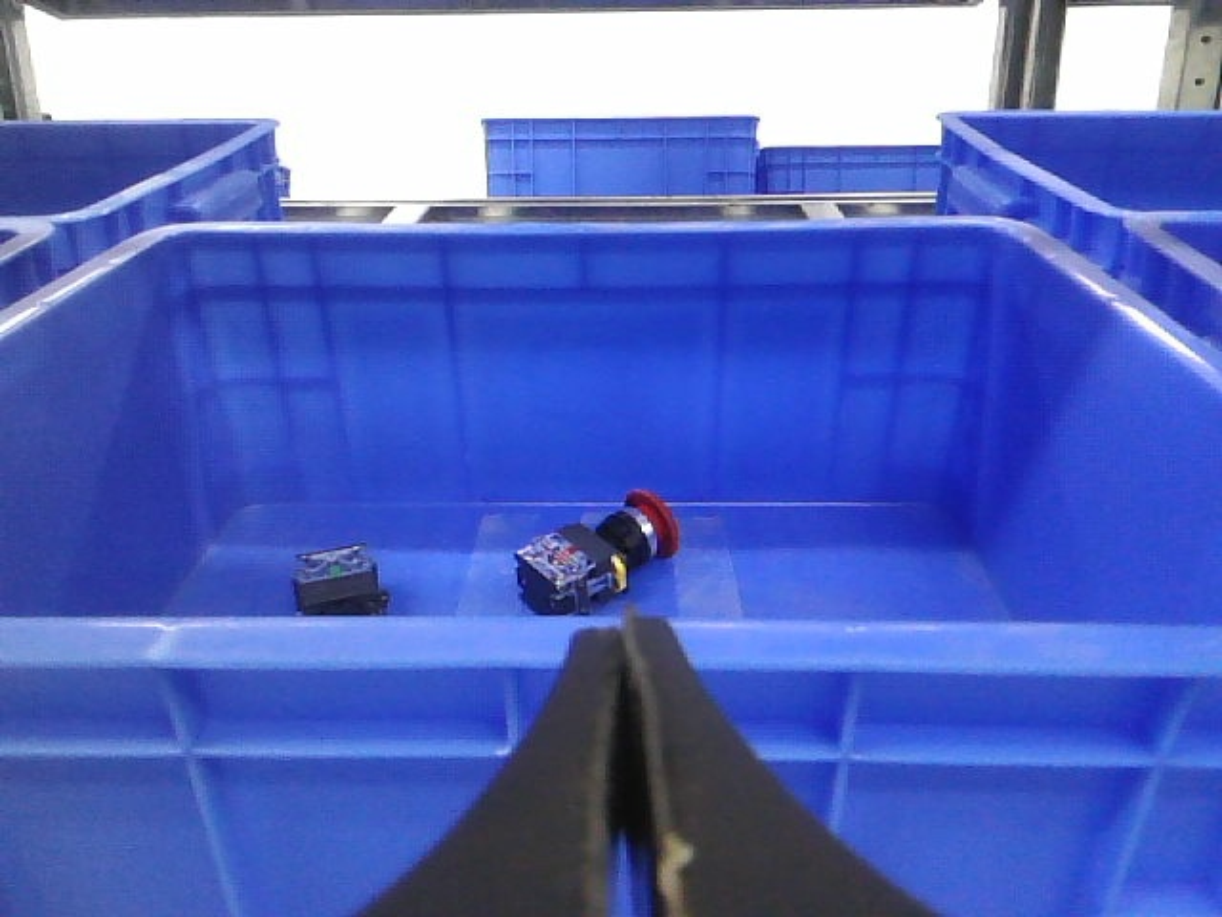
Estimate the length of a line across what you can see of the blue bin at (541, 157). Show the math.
Real size ≈ 42.8 cm
Edge pixels: (488, 158), (757, 155)
Size in pixels = sqrt((757 - 488)^2 + (158 - 155)^2) = 269 px
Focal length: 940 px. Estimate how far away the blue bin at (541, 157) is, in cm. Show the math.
Depth = focal length * real size / size in pixels = 940 * 42.8 / 269 = 149.6 cm
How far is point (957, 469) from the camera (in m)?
0.507
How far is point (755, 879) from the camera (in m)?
0.064
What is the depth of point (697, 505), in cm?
52.9
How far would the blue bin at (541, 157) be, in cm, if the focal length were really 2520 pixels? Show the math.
Depth = focal length * real size / size in pixels = 2520 * 42.8 / 269 = 401.0 cm
